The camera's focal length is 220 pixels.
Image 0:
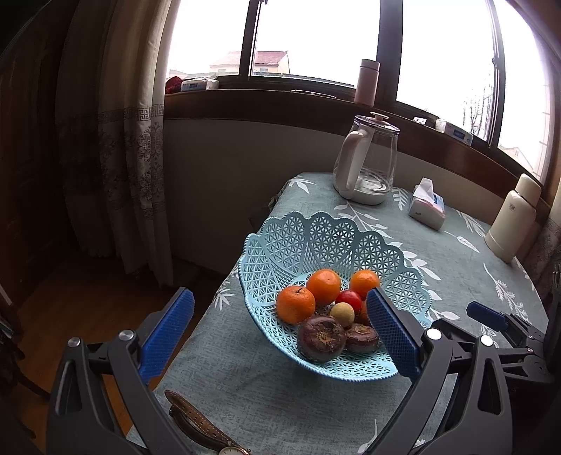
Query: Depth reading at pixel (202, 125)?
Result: Approximately 27.6 inches
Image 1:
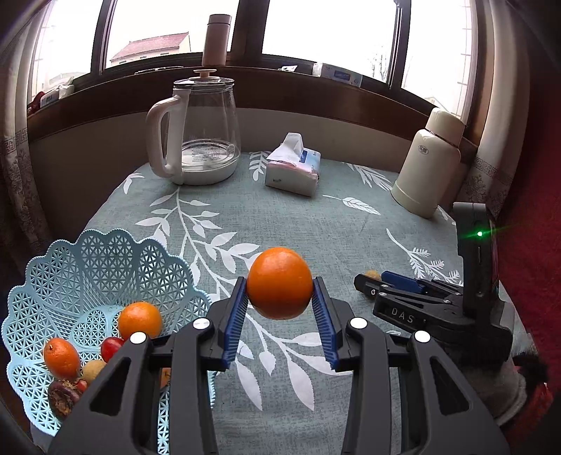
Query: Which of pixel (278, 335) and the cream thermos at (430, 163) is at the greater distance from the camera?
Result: The cream thermos at (430, 163)
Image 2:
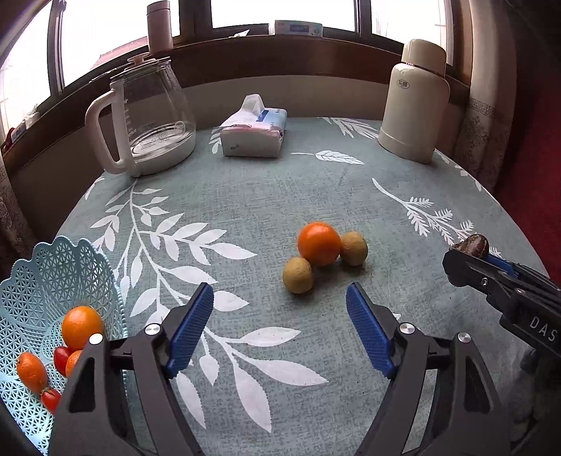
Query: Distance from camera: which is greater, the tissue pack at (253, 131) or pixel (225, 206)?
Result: The tissue pack at (253, 131)
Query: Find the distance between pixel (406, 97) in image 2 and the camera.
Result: Approximately 10.9 inches
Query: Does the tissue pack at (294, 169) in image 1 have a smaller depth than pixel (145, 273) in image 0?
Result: Yes
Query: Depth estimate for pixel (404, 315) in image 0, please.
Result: Approximately 3.2 inches
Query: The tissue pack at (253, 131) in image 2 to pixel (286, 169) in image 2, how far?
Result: Approximately 3.1 inches
